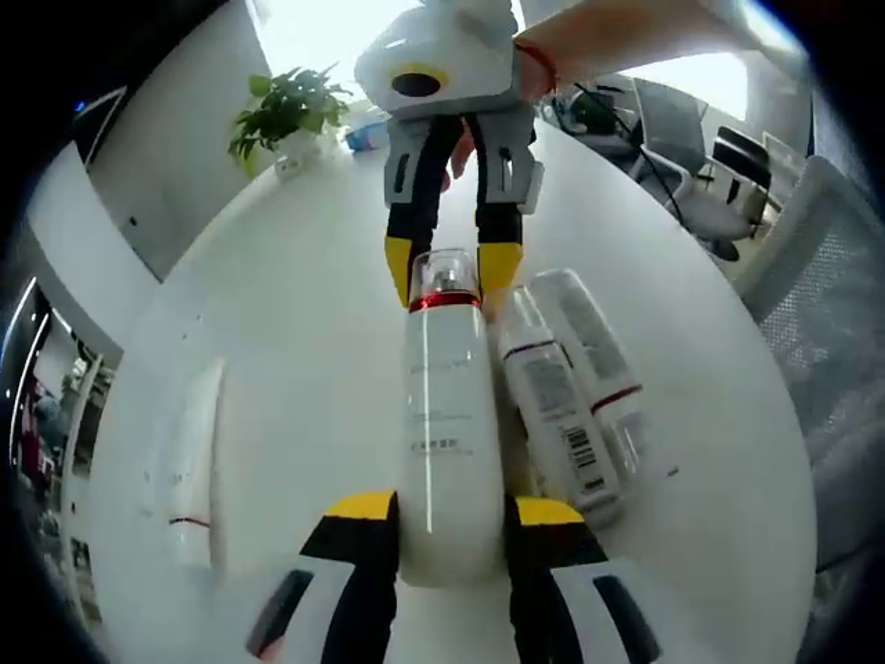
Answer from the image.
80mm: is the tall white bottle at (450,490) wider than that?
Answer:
no
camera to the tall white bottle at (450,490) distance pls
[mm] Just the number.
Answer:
92
